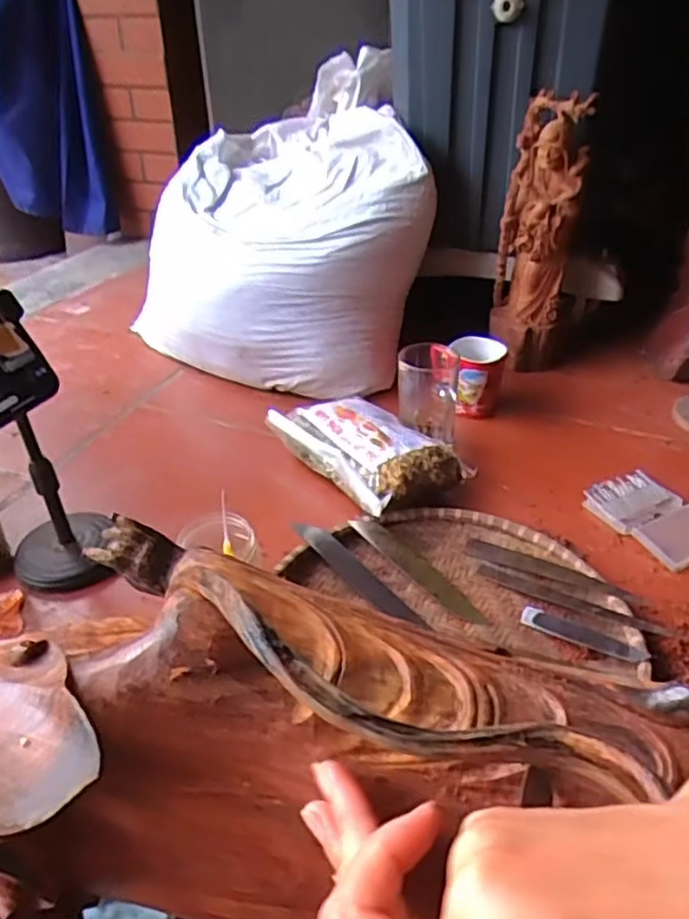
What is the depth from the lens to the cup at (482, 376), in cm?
95.4
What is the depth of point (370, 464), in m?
0.802
